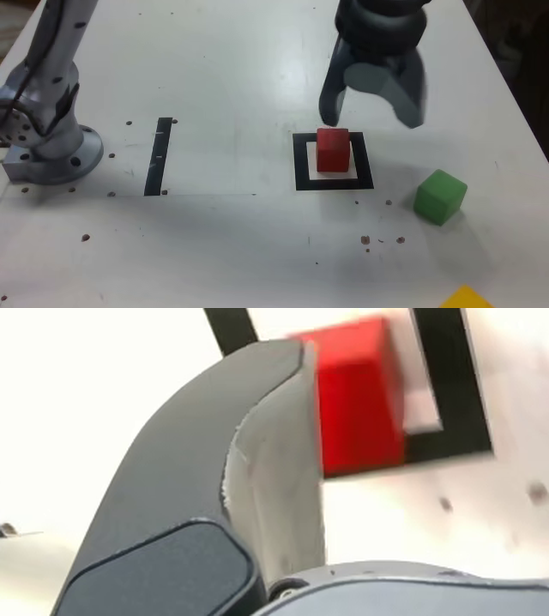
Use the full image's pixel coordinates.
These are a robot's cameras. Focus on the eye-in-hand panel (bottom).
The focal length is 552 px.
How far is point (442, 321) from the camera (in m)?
0.20
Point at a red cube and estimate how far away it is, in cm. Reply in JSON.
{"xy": [355, 393], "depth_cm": 18.2}
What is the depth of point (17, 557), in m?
0.32
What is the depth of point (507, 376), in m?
0.21
